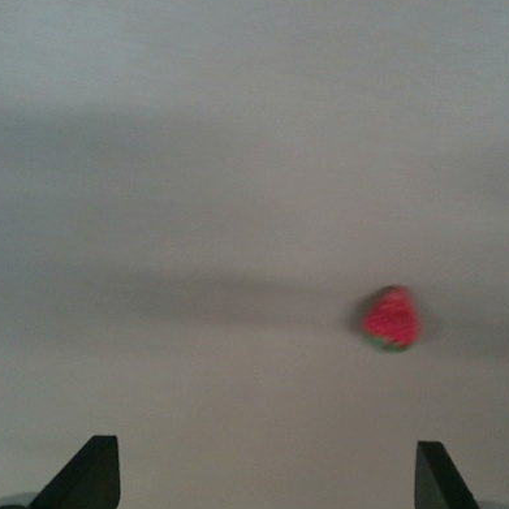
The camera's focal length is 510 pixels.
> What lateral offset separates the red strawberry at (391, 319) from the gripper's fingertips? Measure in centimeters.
right: 6.3
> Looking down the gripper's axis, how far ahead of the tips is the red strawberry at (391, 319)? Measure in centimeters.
12.9
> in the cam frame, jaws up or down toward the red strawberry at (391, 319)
up
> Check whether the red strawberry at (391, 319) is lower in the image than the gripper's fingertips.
no
